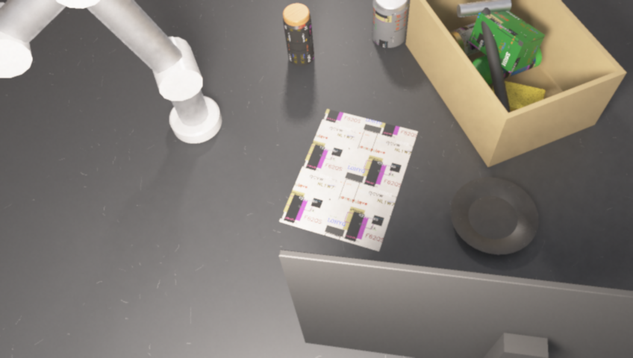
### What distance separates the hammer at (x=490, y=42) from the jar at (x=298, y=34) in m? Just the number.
0.41

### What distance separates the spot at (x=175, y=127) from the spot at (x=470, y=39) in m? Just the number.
0.68

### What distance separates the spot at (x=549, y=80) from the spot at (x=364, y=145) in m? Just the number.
0.45

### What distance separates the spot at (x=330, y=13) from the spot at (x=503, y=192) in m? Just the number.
0.63

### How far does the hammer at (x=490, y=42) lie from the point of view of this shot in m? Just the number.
1.21

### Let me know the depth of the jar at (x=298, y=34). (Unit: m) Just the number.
1.28

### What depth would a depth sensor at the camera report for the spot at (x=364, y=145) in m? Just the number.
1.25

